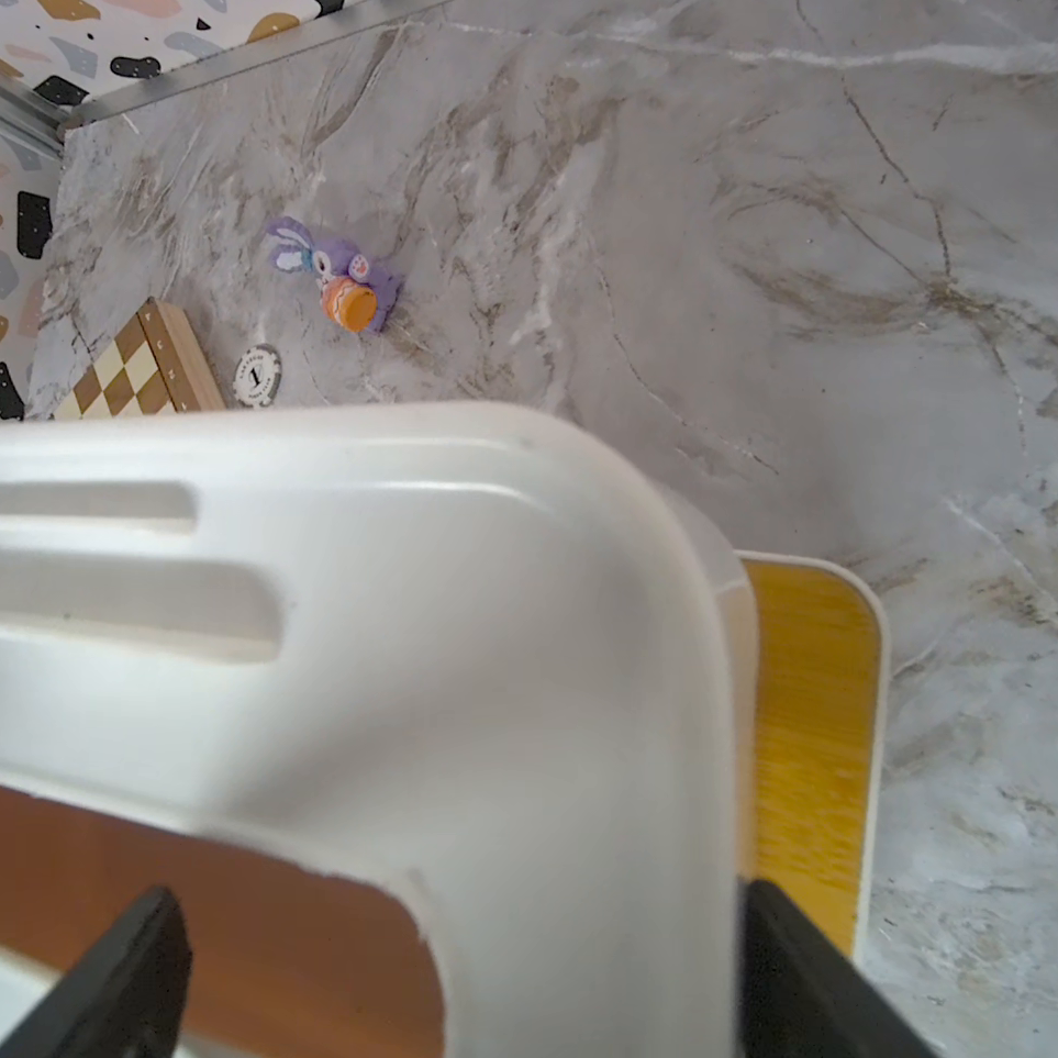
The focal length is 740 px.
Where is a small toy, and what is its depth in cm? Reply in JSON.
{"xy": [358, 290], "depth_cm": 41.3}
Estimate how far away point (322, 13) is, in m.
0.53
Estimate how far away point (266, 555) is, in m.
0.10
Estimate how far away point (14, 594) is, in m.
0.12
